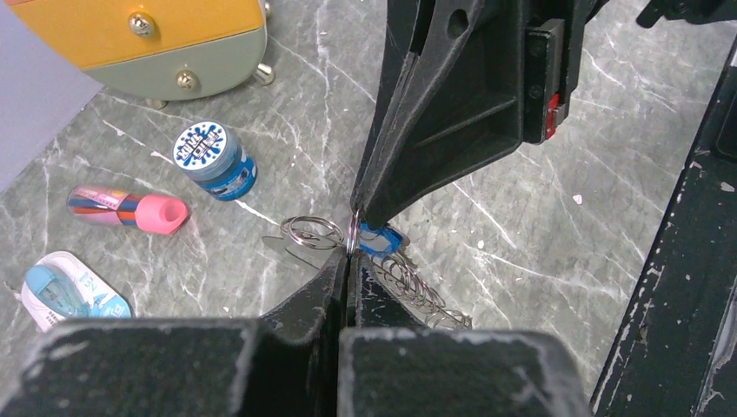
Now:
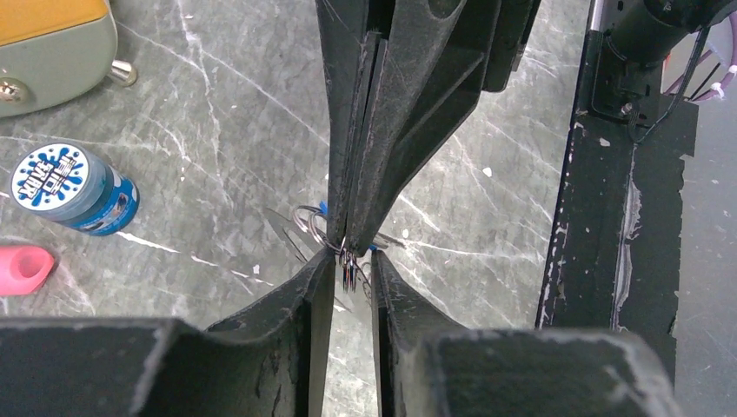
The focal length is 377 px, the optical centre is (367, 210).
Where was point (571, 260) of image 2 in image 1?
[661, 305]
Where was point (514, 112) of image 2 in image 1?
[619, 144]
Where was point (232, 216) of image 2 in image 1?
[326, 202]
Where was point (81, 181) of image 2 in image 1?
[219, 151]
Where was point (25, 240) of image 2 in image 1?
[172, 194]
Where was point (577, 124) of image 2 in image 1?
[694, 164]
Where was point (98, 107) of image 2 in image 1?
[241, 99]
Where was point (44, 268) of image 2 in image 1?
[180, 217]
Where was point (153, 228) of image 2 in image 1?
[262, 201]
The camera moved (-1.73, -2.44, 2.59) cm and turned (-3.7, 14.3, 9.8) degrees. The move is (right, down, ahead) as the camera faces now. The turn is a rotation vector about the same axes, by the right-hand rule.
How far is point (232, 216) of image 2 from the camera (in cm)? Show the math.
In image 1: (326, 202)
Lens distortion: small
With the camera's turn undone = (326, 202) rotated by (3.7, -14.3, -9.8) degrees = (223, 192)
Disparity in y = 192 - 216 = -24 px
Pixels from centre = 192 - 210 = -18 px
Depth = (focal length · move down - pixels from centre · move ahead) / disparity = (377 · (-2.44) - (-18) · 2.59) / (-24) = (-919.88 - (-46.62)) / (-24) = -873.26 / (-24) = 36.4 cm
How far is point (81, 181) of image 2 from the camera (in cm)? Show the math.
In image 1: (219, 151)
Lens distortion: small
With the camera's turn undone = (219, 151) rotated by (3.7, -14.3, -9.8) degrees = (81, 154)
Disparity in y = 154 - 181 = -27 px
Pixels from centre = 154 - 210 = -56 px
Depth = (focal length · move down - pixels from centre · move ahead) / disparity = (377 · (-2.44) - (-56) · 2.59) / (-27) = (-919.88 - (-145.04)) / (-27) = -774.84 / (-27) = 28.7 cm
